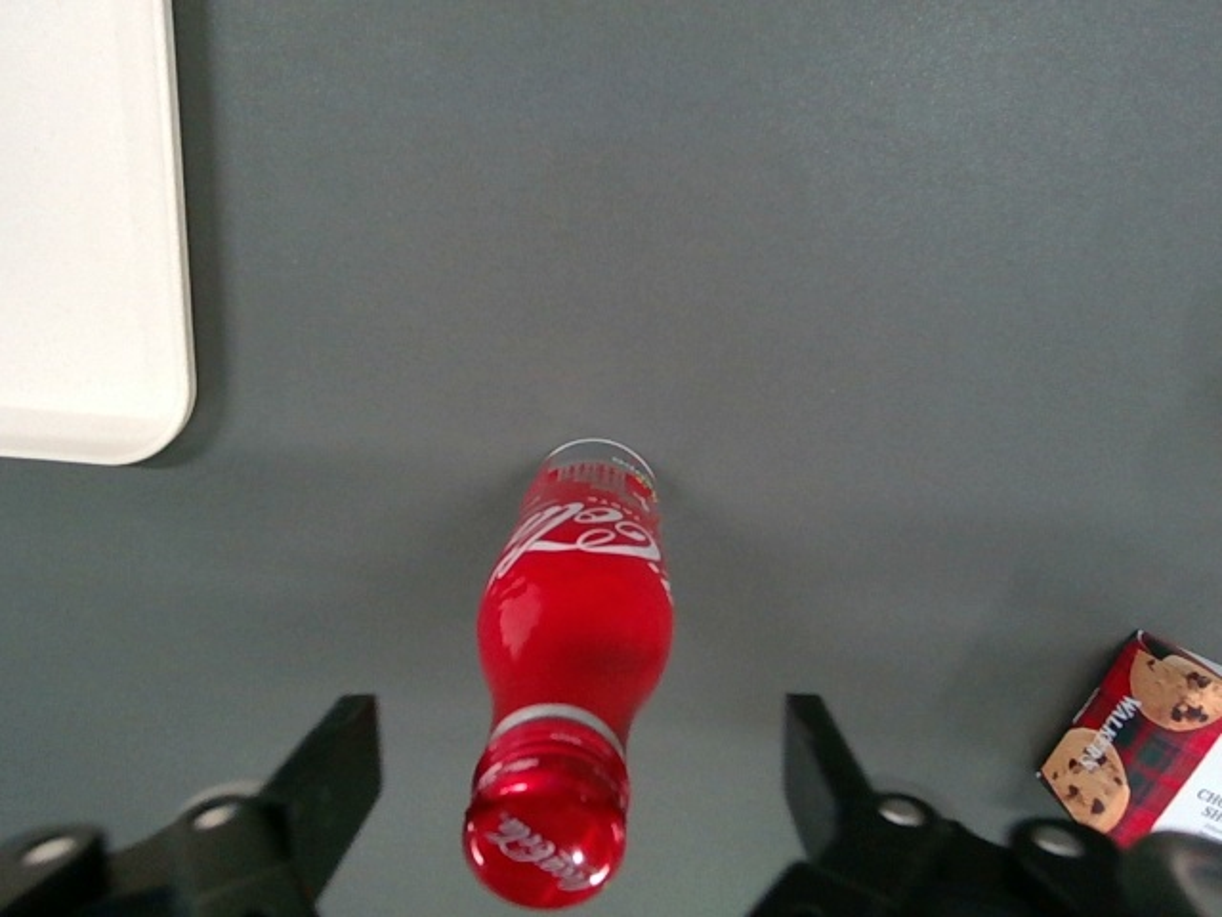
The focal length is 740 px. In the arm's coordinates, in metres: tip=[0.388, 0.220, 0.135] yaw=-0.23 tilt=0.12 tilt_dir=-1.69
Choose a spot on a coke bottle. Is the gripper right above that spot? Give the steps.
Coke bottle: at (575, 610)
Going straight down, the gripper lands at: (573, 712)
Gap right in the image ≈ 0.000 m
Gap up in the image ≈ 0.013 m
Image right, in the arm's axes = (cos(yaw), sin(yaw)) = (cos(-0.23), sin(-0.23)) = (0.974, -0.228)
Image up, in the arm's axes = (-sin(yaw), cos(yaw)) = (0.228, 0.974)
Move = gap right * image right + gap up * image up = 0.000 * (0.974, -0.228) + 0.013 * (0.228, 0.974) = (0.003, 0.013) m
Goal = tip + move = (0.388, 0.220) + (0.003, 0.013) = (0.391, 0.233) m
Distance to move = sqrt(0.003^2 + 0.013^2) = 0.013 m
Lined up (within 0.02 m)? 0.013 < 0.02, so yes
